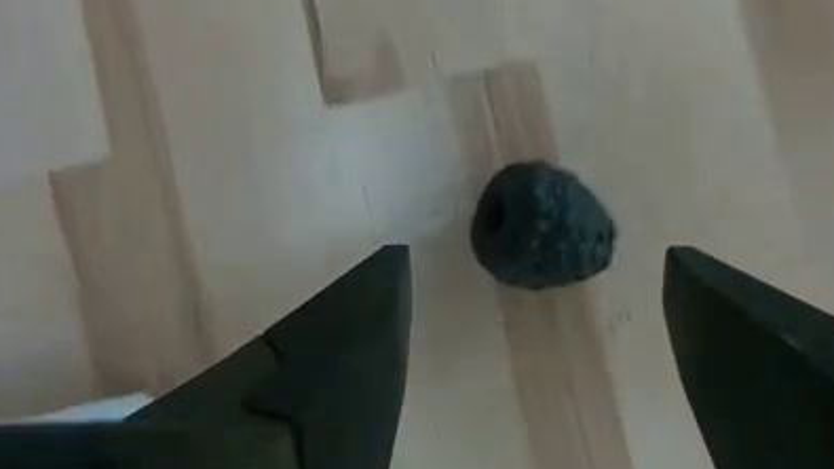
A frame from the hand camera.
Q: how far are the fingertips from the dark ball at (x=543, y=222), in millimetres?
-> 14 millimetres
